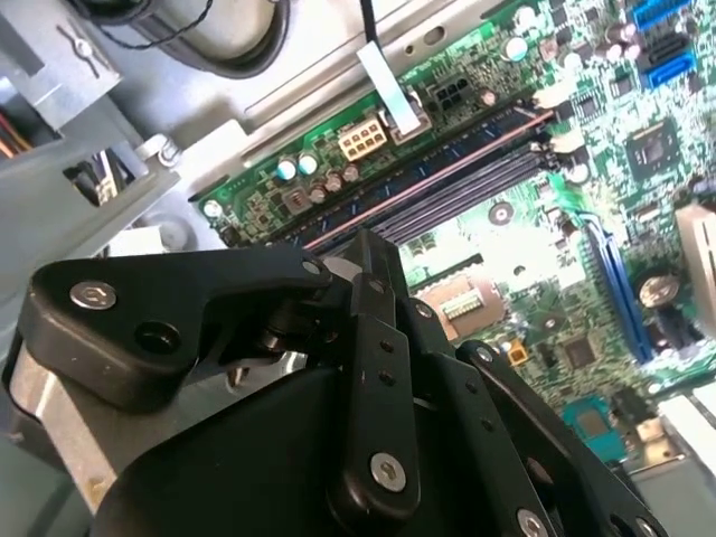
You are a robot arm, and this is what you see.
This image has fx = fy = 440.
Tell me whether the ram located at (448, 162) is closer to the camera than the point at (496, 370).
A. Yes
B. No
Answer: B.
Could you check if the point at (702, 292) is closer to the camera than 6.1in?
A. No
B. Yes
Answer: A.
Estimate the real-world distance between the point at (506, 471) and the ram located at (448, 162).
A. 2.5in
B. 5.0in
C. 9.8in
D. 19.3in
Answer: B.
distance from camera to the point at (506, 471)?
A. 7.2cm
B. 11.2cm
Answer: A.
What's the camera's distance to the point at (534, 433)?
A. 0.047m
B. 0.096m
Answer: B.
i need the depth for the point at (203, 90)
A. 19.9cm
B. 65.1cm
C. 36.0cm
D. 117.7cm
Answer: A.
